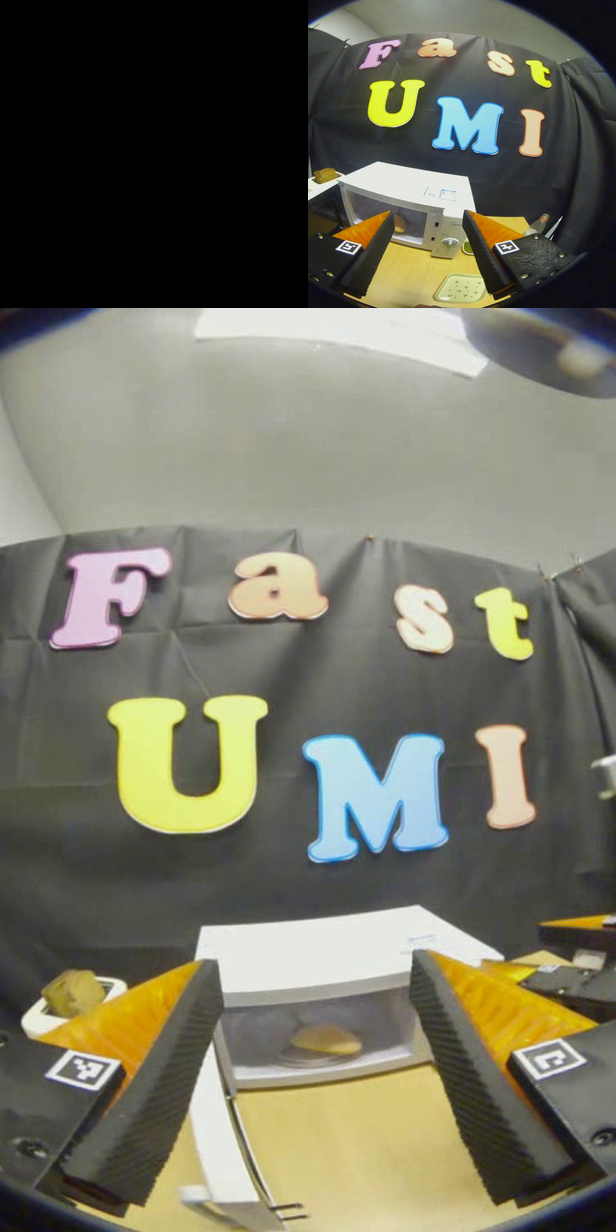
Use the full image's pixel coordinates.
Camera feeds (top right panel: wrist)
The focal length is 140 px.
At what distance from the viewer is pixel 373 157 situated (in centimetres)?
62.5

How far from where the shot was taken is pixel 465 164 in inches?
27.92

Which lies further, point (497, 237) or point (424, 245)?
point (424, 245)

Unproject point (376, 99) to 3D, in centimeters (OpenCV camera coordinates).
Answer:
(-43.8, -34.2, 57.9)

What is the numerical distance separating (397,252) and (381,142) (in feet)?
1.948

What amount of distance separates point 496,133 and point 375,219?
0.696 m

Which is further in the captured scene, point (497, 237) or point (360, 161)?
point (360, 161)

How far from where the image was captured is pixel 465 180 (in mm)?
526

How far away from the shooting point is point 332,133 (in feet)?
1.749

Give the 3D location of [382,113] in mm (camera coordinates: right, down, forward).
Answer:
(-400, -246, 602)

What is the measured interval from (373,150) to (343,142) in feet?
0.712

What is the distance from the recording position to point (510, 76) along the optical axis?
0.689m

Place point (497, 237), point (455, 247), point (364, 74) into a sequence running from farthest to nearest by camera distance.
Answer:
point (364, 74)
point (455, 247)
point (497, 237)

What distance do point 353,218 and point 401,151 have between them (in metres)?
0.441

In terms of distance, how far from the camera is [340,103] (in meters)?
0.523

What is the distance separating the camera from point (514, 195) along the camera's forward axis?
0.754 metres

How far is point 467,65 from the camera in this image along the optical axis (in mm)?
648
